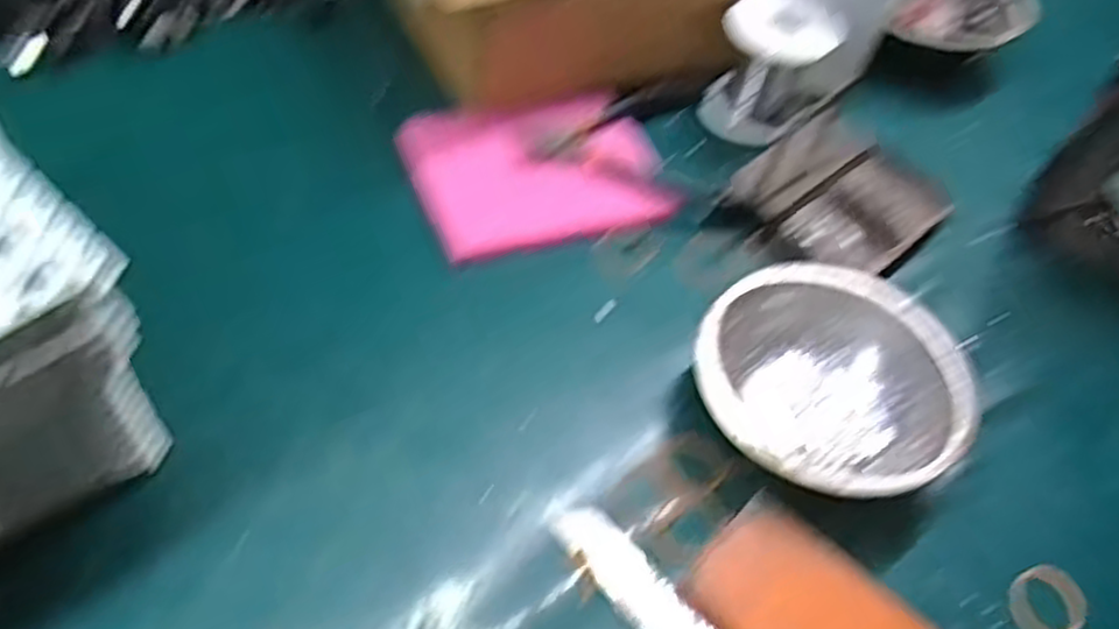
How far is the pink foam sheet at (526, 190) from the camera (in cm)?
50.2
